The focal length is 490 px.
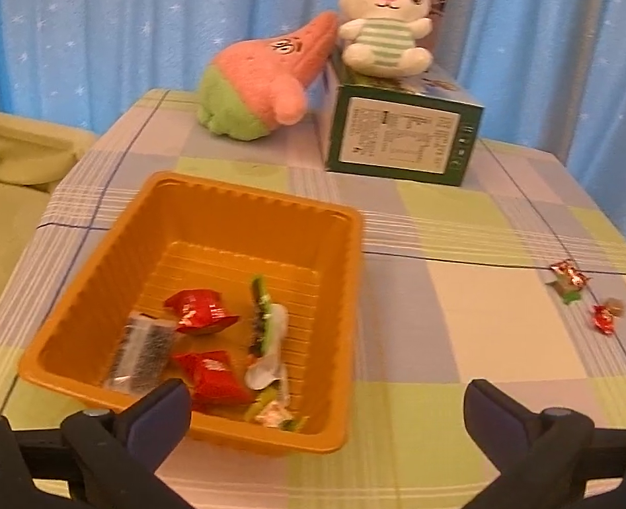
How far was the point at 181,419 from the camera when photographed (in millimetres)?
120

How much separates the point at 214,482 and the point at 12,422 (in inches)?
6.25

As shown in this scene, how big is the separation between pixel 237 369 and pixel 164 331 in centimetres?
6.5

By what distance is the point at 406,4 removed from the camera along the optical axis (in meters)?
0.580

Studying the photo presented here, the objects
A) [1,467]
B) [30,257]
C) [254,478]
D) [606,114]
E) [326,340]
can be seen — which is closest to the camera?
[1,467]

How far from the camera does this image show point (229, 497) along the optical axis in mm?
295

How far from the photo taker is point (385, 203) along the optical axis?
62.1cm

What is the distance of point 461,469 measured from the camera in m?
0.335

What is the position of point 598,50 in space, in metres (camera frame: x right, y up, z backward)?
(0.559, 0.407, -0.795)

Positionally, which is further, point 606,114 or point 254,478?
point 606,114

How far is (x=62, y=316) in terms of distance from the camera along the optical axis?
0.310 m

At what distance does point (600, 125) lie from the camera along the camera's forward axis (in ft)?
2.974

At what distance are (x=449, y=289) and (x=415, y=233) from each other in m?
0.099

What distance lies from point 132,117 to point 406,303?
0.521 meters

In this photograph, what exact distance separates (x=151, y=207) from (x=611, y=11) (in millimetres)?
898

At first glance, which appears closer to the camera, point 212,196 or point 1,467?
point 1,467

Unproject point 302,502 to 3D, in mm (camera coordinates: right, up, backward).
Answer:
(-8, -165, -301)

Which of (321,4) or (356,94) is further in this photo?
(321,4)

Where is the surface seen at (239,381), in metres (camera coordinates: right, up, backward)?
(-0.056, -0.096, -0.364)

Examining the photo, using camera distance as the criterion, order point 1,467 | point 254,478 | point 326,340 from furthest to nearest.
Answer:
1. point 326,340
2. point 254,478
3. point 1,467

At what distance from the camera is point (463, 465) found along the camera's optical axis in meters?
0.339

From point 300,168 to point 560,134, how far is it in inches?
22.23

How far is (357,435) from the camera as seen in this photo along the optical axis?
1.151ft
